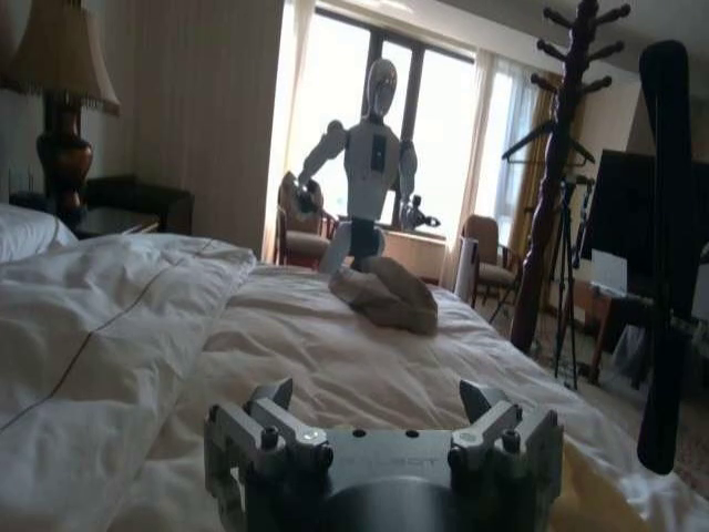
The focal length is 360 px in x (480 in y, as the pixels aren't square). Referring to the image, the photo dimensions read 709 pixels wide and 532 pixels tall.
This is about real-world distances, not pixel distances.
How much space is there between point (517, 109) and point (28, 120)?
195.41 inches

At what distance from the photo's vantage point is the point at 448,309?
5.050 feet

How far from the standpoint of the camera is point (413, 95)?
4.706m

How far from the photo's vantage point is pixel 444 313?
149.0cm

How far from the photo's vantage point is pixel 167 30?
2978 mm

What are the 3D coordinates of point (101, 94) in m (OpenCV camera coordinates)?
(-1.223, -0.618, 1.689)

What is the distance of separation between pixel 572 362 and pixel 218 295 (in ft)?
10.811

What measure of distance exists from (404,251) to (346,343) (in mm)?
3748

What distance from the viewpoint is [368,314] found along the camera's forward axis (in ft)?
4.263

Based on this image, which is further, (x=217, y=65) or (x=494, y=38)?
(x=494, y=38)

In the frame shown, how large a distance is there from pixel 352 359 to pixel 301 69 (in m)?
3.813

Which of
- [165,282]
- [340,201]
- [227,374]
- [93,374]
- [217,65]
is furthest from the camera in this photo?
[340,201]

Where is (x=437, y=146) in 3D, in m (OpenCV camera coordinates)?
(1.039, -1.232, 4.829)

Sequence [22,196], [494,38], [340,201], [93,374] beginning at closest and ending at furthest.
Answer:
[93,374] → [22,196] → [494,38] → [340,201]

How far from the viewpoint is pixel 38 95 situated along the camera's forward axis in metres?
1.793

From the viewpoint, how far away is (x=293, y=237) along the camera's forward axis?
3335mm

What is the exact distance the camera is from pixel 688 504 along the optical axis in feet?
2.221

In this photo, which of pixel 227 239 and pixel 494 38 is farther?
pixel 494 38

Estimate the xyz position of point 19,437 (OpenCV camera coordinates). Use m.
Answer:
(-0.445, 0.165, 0.467)

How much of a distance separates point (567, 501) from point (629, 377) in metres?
3.582

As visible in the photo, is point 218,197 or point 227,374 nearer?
point 227,374

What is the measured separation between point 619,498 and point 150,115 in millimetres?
3508

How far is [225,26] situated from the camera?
3.100 m
